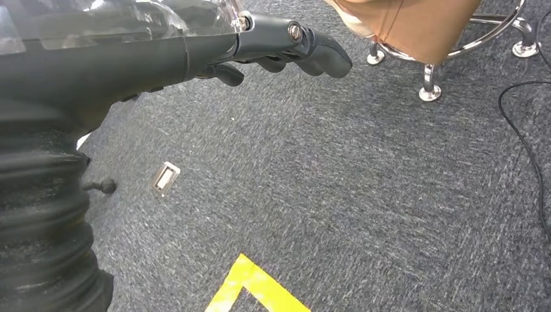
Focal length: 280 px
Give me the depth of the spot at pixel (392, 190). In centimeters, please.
58.1 cm
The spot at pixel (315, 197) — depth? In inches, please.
26.0 in
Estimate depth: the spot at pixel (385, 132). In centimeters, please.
64.6 cm
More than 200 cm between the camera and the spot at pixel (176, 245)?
nope
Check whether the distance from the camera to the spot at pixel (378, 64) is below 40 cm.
nope
